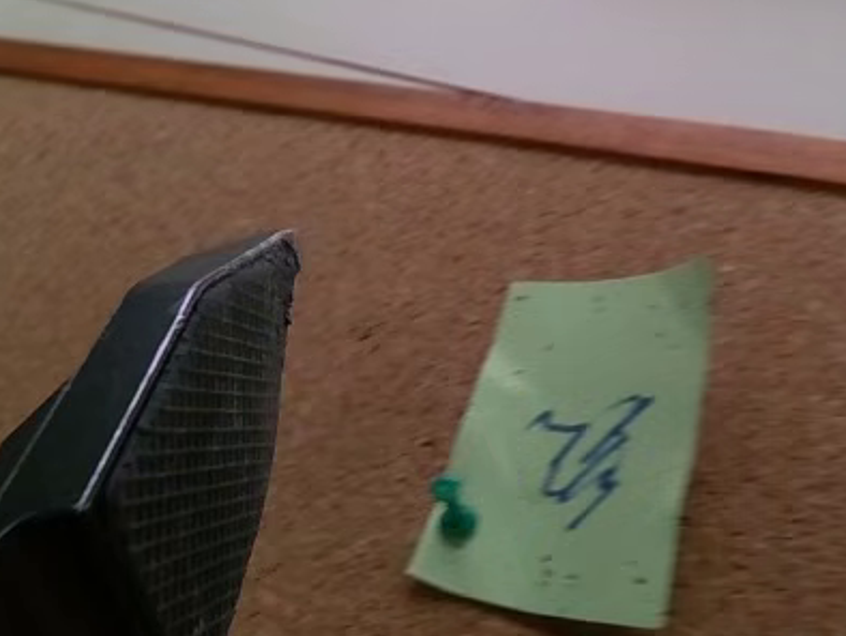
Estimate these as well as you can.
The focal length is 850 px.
The true width of the green note located at (585, 443) is 49 millimetres.
